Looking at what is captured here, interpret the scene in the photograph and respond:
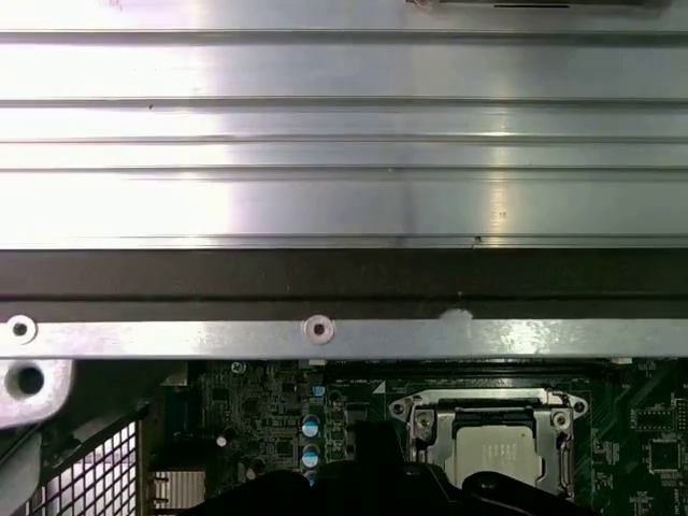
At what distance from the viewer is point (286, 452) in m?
0.22

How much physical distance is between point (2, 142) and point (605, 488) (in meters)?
0.38

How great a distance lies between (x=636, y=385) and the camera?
0.721 ft

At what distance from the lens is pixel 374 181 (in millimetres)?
246

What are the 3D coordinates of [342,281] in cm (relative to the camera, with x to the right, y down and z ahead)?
(0.0, 0.3, 7.0)

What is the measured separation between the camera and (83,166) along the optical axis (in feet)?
0.80

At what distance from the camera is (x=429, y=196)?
9.69 inches

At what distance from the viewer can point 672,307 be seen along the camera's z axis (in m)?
0.07

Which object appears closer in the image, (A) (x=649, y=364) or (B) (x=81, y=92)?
(A) (x=649, y=364)

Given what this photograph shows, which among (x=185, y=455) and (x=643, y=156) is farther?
(x=643, y=156)

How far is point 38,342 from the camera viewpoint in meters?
0.07

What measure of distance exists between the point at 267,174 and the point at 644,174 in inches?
8.69

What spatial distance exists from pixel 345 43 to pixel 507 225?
0.14m

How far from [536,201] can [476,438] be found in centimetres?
13.6

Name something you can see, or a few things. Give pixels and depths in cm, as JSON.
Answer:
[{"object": "cover", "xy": [425, 423], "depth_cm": 21.3}, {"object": "cpu", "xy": [504, 449], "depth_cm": 20.9}]

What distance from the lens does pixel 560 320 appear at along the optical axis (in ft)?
0.23

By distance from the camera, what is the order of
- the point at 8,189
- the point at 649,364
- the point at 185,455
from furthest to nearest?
1. the point at 8,189
2. the point at 649,364
3. the point at 185,455

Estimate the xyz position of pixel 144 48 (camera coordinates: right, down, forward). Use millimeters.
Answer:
(-115, -123, 242)
